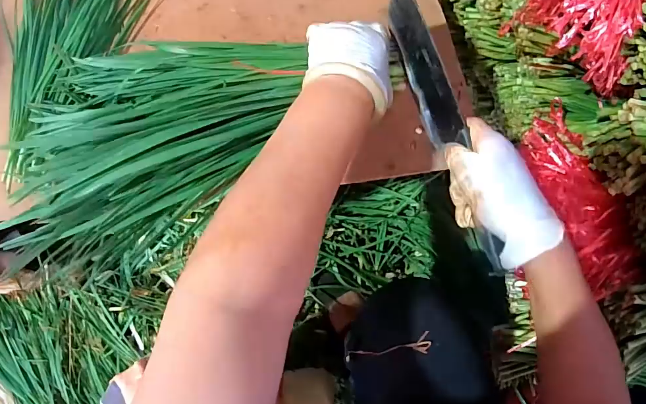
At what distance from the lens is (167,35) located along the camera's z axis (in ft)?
1.476

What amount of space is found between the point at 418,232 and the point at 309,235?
0.455 meters

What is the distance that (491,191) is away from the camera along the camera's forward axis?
0.294 m

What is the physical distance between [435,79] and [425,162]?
0.406ft

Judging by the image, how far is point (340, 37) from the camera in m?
0.363

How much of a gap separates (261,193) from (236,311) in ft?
0.262

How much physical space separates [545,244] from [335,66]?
8.76 inches

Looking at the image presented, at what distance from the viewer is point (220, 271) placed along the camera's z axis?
22.0cm

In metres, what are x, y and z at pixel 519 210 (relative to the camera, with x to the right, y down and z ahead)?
(0.150, 0.009, 0.282)

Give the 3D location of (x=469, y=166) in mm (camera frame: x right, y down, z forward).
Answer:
(117, -26, 307)

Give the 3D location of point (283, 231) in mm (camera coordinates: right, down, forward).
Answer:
(-24, 18, 245)

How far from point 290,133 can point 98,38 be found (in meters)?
0.333

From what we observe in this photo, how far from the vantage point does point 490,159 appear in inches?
11.90

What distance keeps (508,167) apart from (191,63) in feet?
0.984

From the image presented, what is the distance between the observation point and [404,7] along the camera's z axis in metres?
0.363

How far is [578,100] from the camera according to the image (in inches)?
17.06

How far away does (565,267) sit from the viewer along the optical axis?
10.33 inches

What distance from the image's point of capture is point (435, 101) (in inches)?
14.48
